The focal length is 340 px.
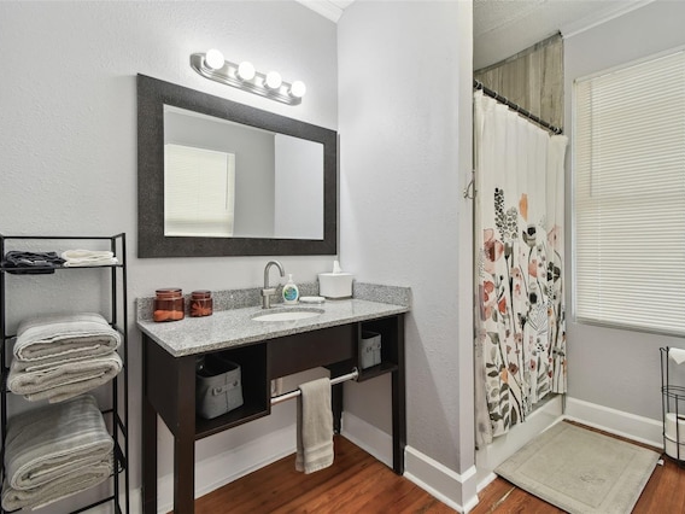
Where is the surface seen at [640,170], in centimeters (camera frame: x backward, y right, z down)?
(-205, 179, -52)

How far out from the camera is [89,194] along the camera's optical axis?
1335mm

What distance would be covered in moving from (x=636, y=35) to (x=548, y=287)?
1607 millimetres

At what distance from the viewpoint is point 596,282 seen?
2.21 meters

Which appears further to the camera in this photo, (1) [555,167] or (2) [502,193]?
(1) [555,167]

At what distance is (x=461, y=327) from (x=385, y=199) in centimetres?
76

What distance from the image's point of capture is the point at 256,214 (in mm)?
1814

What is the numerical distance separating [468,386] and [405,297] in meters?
0.49

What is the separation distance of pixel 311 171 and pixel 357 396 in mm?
1366

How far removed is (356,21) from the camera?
6.64 ft

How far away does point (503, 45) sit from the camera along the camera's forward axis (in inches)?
98.6

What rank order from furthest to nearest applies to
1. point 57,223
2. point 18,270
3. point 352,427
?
point 352,427 → point 57,223 → point 18,270

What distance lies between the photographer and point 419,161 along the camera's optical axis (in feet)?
5.44

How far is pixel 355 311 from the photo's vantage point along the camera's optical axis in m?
1.60

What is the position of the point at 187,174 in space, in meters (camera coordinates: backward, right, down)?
(-1.58, -0.72, -0.39)

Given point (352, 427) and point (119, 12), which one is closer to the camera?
point (119, 12)

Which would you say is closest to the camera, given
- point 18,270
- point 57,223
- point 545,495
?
point 18,270

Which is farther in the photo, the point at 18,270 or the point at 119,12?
the point at 119,12

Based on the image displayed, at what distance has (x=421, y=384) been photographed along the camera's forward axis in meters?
1.66

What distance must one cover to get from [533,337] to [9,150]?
2.56 meters

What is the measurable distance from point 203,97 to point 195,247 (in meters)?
0.72

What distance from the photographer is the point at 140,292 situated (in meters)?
1.45

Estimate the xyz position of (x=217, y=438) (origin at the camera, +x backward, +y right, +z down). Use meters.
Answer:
(-1.64, -0.61, 0.88)
